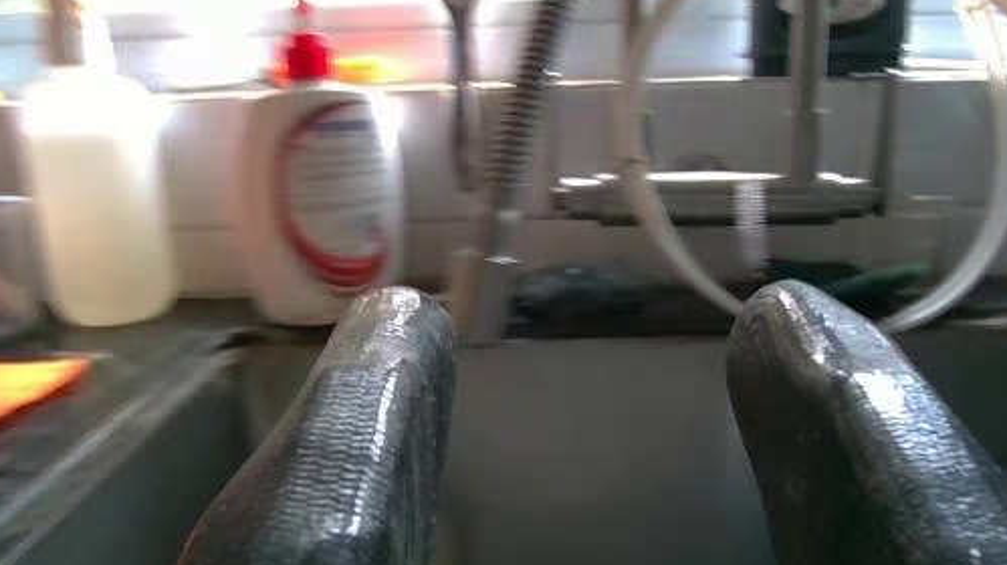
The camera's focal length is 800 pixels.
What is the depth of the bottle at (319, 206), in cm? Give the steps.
Real size ~ 17.5 cm
Edge pixels: (310, 0), (325, 323)
Size in pixels = sqrt((325 - 310)**2 + (323 - 0)**2) = 323 px
Distance = focal length * real size / size in pixels = 800 * 17.5 / 323 = 43.3 cm
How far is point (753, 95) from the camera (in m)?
0.46
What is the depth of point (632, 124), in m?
0.42
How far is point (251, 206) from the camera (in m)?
0.43
